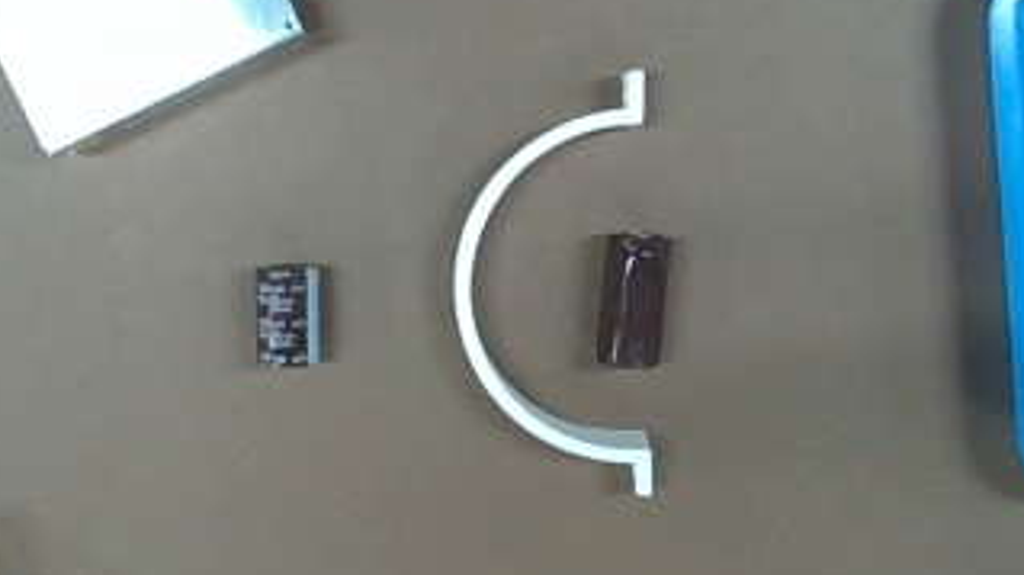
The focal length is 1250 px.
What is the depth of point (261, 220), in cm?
60.1
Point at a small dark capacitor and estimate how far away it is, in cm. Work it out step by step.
Position in the image: (640, 258)
Endpoints: (626, 368), (639, 234)
Size in pixels = sqrt((639 - 626)**2 + (368 - 234)**2) = 135 px
True size ~ 6.3 cm
Depth = focal length * true size / size in pixels = 1250 * 6.3 / 135 = 58.3 cm
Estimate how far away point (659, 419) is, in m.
0.609
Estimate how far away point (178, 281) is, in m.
0.604
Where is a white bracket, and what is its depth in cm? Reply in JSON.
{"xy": [617, 444], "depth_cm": 58.9}
